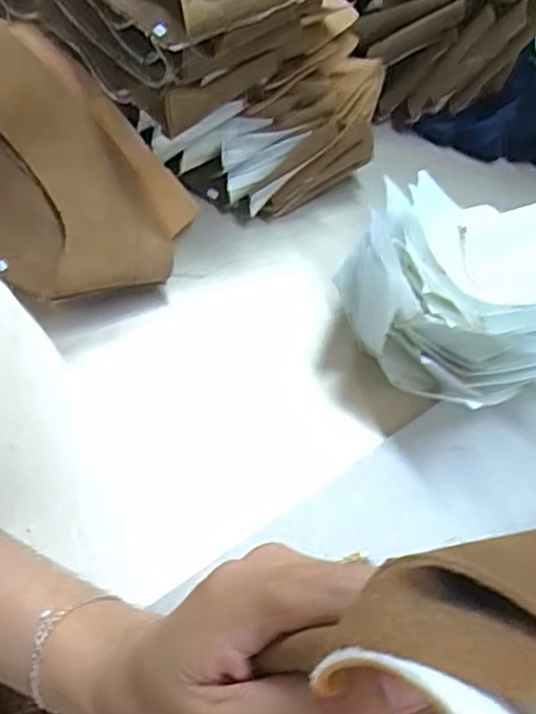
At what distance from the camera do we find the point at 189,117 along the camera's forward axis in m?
0.445

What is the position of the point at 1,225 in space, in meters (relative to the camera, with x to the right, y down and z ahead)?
(-0.181, -0.086, 0.444)

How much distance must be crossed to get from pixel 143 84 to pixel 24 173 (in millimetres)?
99

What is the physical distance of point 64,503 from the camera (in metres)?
0.377

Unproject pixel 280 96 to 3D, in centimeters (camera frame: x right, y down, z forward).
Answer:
(0.6, -16.3, 45.2)

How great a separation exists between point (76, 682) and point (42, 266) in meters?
0.304

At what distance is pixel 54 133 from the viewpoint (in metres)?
0.470

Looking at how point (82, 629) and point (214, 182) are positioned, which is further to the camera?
point (214, 182)

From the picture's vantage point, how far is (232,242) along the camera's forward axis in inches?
18.55

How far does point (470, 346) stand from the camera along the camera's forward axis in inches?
15.71

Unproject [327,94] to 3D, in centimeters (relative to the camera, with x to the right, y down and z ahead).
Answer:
(3.7, -16.7, 46.2)

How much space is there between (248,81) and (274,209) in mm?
83

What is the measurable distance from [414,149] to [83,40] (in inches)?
9.87

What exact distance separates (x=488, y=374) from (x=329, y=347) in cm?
10.1

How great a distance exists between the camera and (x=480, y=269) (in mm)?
424

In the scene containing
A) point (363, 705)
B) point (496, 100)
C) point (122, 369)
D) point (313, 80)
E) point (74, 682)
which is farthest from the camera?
point (496, 100)

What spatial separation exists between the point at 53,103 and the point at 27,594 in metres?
0.355

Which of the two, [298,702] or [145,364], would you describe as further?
[145,364]

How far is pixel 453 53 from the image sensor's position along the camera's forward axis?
519mm

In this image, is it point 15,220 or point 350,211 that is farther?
point 350,211

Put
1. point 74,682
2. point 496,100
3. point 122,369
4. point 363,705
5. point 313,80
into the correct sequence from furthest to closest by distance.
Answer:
point 496,100
point 313,80
point 122,369
point 74,682
point 363,705

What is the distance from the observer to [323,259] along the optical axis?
473 millimetres

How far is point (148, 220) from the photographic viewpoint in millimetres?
450
